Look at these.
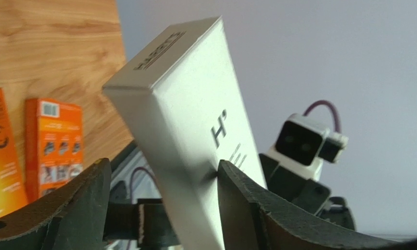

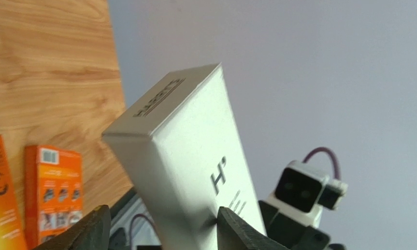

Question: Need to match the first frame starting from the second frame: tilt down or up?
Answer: down

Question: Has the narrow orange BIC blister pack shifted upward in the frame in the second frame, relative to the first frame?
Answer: no

